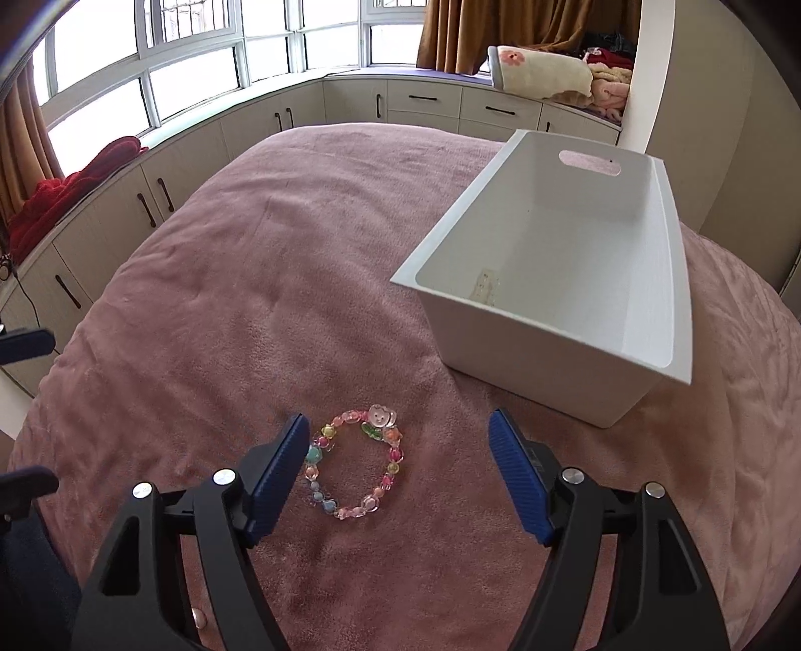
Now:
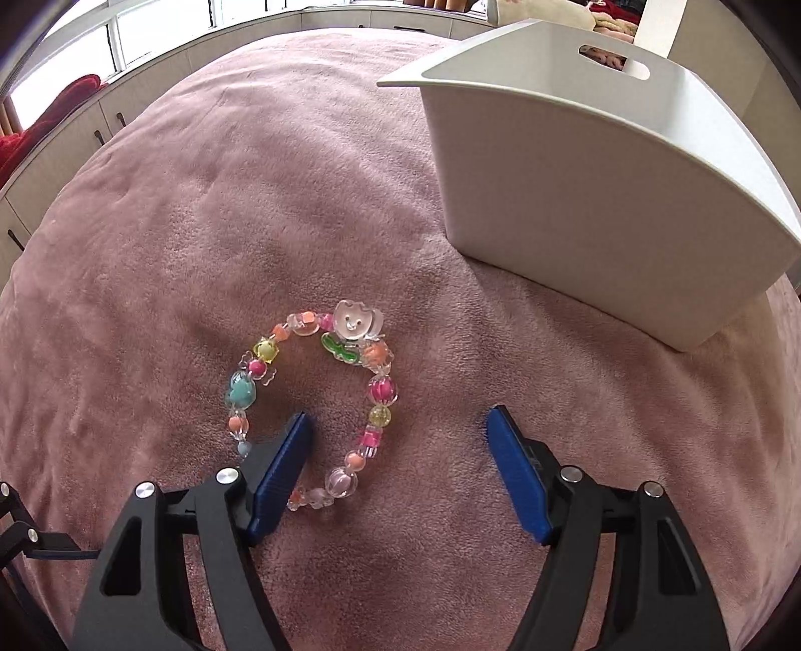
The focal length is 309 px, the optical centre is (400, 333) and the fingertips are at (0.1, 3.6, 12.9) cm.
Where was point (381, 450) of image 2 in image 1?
[393, 486]
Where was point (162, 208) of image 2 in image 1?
[240, 320]
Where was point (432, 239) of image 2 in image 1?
[429, 360]
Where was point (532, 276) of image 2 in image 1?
[494, 382]
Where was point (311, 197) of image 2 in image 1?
[351, 331]
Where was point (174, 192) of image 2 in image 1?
[247, 307]
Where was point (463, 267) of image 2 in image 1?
[448, 379]
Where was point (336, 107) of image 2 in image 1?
[363, 238]
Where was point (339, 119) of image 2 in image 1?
[365, 253]
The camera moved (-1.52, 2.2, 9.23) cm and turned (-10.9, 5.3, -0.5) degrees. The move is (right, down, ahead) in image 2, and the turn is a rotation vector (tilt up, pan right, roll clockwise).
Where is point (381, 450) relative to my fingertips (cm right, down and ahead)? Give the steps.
In image 1: (393, 486)
Lens distortion: too large to triangulate
Estimated depth ≈ 10.2 cm
Right of the camera ≈ -0.6 cm
Down from the camera ≈ 4.1 cm
Offset = (right, down, depth) − fingertips = (-0.6, 4.1, 10.2) − (0.1, 3.6, 12.9) = (-0.7, 0.5, -2.7) cm
Would the fingertips close on that exact spot? maybe
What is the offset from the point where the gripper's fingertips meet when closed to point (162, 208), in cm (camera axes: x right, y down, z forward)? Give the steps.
In image 1: (240, 320)
Lens distortion: too large to triangulate
Estimated depth ≈ 14.4 cm
Right of the camera ≈ -15.5 cm
Down from the camera ≈ -8.1 cm
Offset = (right, down, depth) − fingertips = (-15.5, -8.1, 14.4) − (0.1, 3.6, 12.9) = (-15.6, -11.7, 1.5) cm
Would the fingertips close on that exact spot? no
